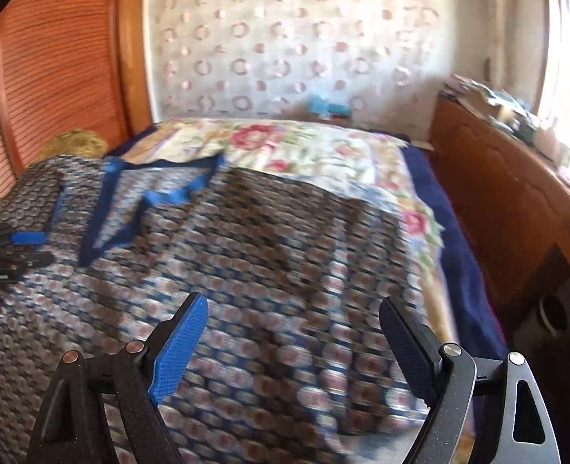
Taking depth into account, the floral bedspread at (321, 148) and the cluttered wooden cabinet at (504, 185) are 0.9 m apart.
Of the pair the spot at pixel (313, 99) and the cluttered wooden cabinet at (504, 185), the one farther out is the spot at pixel (313, 99).
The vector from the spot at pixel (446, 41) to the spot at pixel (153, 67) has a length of 2.4 m.
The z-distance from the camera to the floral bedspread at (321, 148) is 1.0 m.
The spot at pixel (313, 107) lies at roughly 1.7 m from the camera.
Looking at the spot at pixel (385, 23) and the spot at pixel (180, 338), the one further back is the spot at pixel (385, 23).
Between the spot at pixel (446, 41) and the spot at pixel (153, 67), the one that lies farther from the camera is the spot at pixel (153, 67).
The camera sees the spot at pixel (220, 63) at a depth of 1.6 m.
